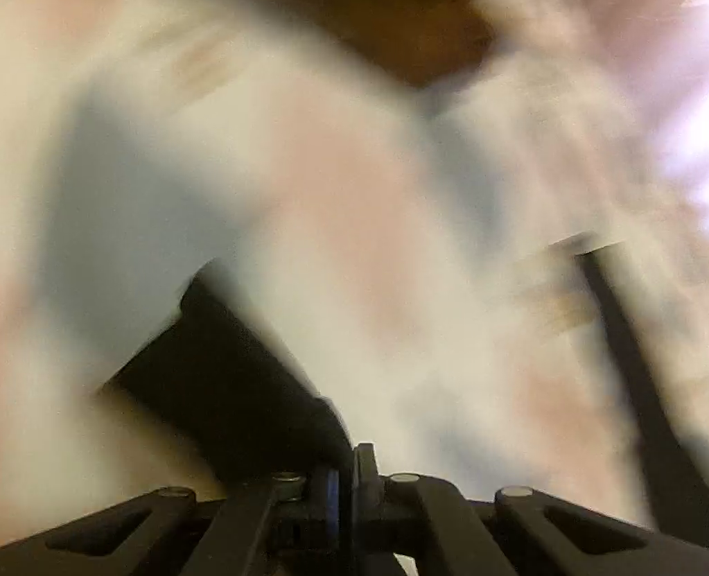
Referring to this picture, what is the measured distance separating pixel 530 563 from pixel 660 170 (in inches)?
48.03

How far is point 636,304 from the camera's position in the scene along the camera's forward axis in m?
0.581

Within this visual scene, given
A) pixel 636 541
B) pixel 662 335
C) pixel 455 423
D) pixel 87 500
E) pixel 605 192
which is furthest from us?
pixel 605 192

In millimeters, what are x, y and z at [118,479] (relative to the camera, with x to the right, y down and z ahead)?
(-105, 83, 201)

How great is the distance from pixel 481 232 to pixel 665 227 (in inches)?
25.36

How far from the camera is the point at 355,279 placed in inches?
11.82

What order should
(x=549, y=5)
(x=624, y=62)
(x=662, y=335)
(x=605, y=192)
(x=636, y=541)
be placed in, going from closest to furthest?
(x=636, y=541) → (x=662, y=335) → (x=605, y=192) → (x=549, y=5) → (x=624, y=62)

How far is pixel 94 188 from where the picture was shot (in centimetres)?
23.2

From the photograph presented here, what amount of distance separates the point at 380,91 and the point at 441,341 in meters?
0.198

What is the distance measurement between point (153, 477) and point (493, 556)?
0.182 m

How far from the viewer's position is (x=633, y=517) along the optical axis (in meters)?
0.388

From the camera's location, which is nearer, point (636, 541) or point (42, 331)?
point (636, 541)

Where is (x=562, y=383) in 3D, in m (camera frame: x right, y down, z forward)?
(0.180, 0.080, 0.420)

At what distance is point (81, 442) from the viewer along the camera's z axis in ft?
0.654

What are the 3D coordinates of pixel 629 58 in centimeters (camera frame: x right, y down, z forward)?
(95.7, -82.2, 151.2)

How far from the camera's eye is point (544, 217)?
48.6cm

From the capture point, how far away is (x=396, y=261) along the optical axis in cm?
32.4

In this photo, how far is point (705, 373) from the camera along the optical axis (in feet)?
2.056

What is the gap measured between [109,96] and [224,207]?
0.092 metres

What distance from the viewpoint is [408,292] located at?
1.068ft

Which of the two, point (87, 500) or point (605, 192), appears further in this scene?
point (605, 192)

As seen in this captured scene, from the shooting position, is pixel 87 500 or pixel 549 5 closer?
pixel 87 500

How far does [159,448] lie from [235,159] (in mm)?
157
